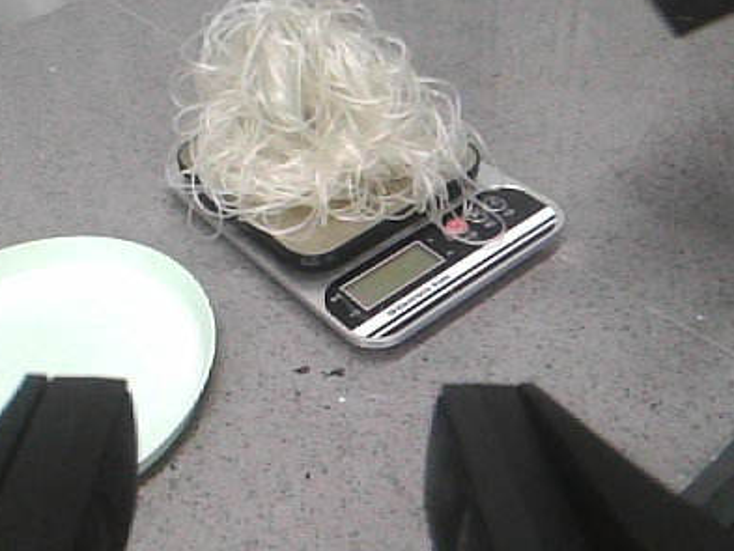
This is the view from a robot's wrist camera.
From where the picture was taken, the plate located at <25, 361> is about 462mm away.
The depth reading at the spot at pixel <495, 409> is 110mm.
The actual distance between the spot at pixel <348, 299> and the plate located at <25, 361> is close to 169mm.
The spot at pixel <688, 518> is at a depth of 86mm.
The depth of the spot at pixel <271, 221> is 487mm.
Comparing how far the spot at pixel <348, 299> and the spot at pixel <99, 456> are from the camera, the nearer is the spot at pixel <99, 456>.
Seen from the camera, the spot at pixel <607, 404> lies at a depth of 434mm.
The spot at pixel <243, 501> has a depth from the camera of 402mm.
